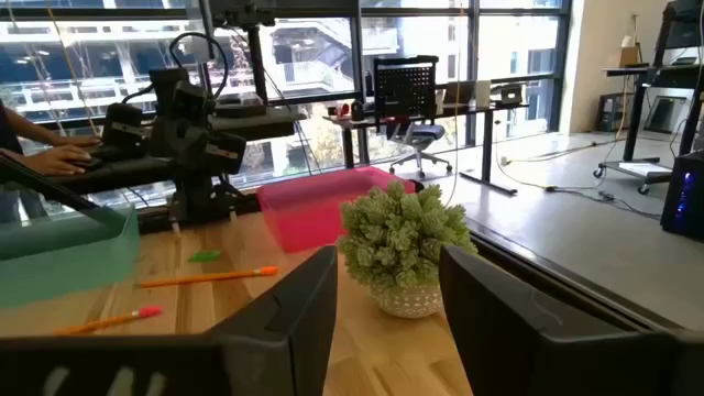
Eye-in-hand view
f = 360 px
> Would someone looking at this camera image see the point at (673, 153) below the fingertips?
No.
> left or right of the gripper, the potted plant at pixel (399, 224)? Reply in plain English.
The potted plant at pixel (399, 224) is positioned to the gripper's right.
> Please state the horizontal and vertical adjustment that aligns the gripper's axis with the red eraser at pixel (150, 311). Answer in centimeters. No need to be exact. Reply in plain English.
To center the red eraser at pixel (150, 311) on the tool axis, the gripper moves 27 centimeters left and 22 centimeters down.
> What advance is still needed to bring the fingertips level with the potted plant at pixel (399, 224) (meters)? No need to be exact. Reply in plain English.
Projected onto the approach axis, the distance from the fingertips to the potted plant at pixel (399, 224) comes to 0.23 meters.
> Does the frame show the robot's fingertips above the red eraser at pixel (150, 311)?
Yes.
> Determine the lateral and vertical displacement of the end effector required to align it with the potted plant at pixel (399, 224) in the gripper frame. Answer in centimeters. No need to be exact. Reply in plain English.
To line the gripper up with the potted plant at pixel (399, 224) in its own frame, it should move 3 centimeters right and 9 centimeters down.
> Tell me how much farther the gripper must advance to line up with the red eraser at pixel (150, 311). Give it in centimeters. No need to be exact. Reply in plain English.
The forward distance from the fingertips along the approach axis to the red eraser at pixel (150, 311) is 26 centimeters.
